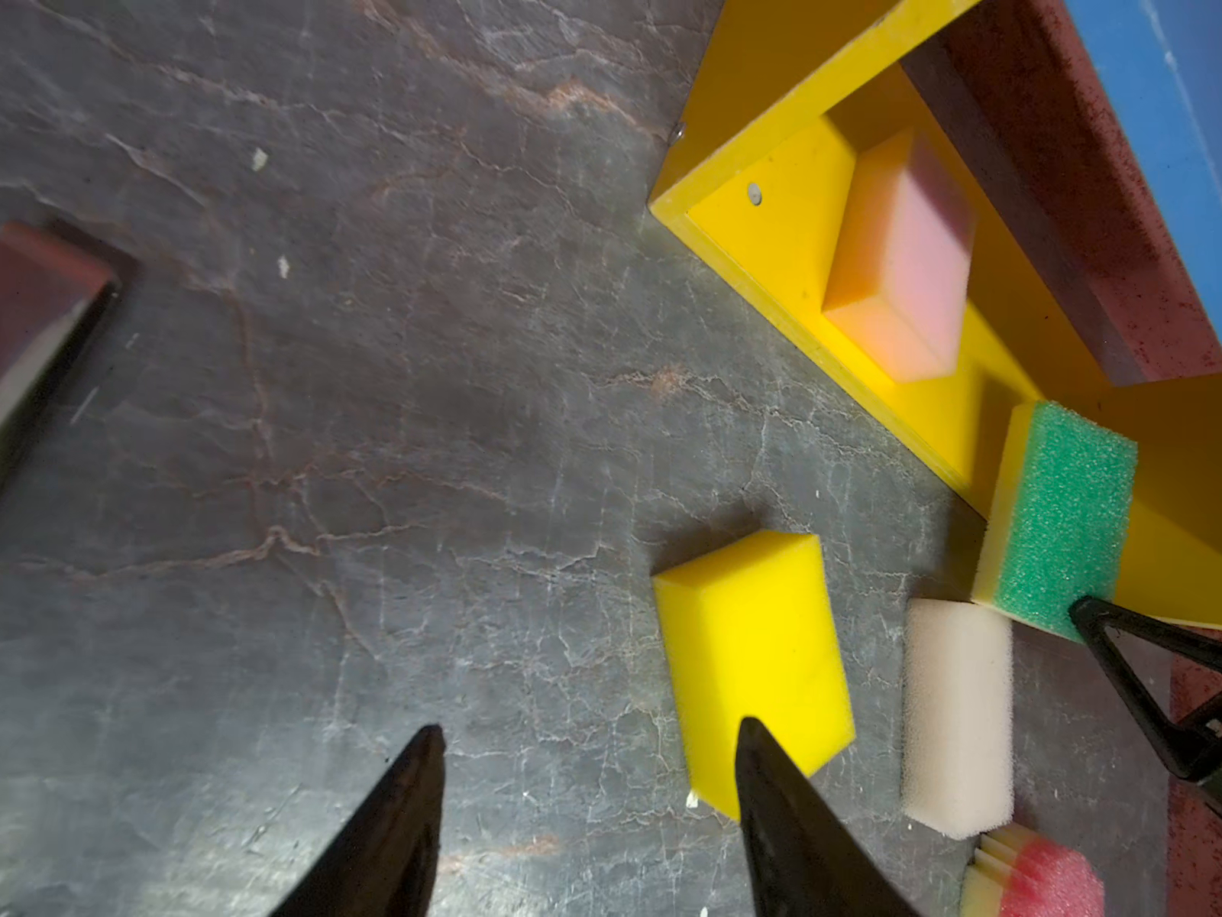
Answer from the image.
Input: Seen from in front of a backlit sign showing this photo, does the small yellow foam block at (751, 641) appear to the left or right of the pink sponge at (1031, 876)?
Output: left
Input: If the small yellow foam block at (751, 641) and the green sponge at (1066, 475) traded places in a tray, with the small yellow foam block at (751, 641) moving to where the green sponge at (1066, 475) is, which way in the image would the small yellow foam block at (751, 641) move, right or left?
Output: right
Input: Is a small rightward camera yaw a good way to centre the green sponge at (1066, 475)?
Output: yes
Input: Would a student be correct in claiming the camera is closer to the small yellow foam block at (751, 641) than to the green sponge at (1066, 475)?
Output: yes
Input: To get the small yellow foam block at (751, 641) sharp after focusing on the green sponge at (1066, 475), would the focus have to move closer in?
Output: yes
